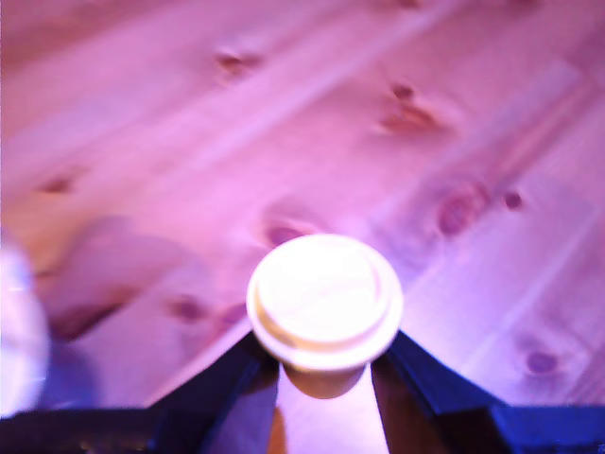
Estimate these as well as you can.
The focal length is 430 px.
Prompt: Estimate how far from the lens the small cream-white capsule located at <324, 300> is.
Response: ~9.0 centimetres

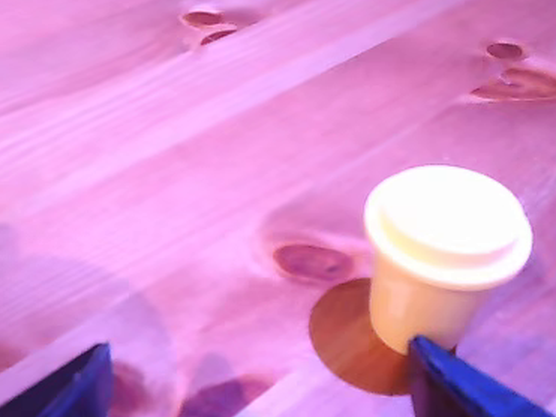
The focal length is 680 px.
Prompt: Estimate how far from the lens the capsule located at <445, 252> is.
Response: ~15.0 centimetres

